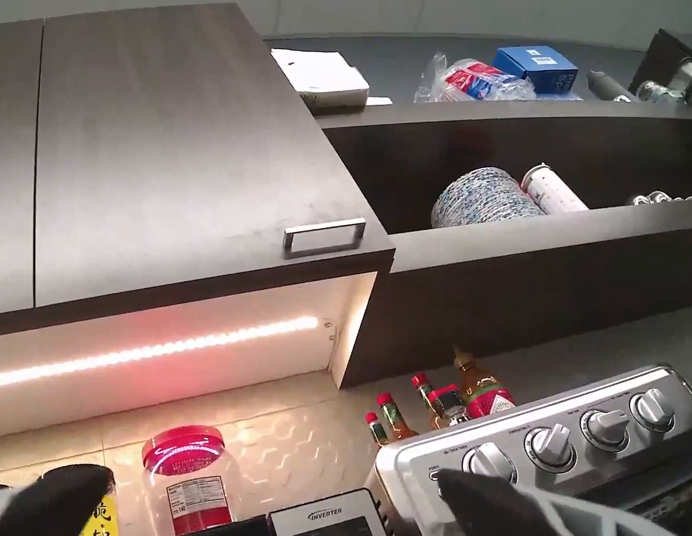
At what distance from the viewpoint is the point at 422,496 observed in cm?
43.8

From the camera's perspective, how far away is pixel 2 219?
0.62 meters

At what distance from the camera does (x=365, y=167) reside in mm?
1087

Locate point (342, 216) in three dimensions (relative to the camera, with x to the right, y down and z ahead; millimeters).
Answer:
(-2, -73, 732)

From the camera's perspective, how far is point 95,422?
78.7 cm

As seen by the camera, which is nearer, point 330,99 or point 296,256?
point 296,256

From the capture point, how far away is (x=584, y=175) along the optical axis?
1347 mm

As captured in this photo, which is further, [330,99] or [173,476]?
[330,99]

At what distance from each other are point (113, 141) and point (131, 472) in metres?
0.50

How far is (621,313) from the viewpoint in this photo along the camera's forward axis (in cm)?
112.6

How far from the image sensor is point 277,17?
73.90 inches

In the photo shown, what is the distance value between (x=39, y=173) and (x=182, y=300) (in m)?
0.31

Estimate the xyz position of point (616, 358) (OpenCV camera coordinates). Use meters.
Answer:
(0.571, 0.182, 1.086)

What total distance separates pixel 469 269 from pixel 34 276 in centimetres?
60.5

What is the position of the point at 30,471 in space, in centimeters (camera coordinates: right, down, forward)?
(-49.5, 31.4, 70.5)

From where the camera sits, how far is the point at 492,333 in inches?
38.16

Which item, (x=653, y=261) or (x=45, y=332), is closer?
(x=45, y=332)

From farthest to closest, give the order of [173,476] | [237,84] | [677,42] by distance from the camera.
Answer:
1. [677,42]
2. [237,84]
3. [173,476]

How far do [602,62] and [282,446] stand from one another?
91.89 inches

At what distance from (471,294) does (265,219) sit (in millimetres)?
359

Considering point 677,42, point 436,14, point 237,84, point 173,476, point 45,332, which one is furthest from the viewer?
point 436,14

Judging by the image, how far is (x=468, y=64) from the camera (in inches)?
53.95

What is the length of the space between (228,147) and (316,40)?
1.35 metres
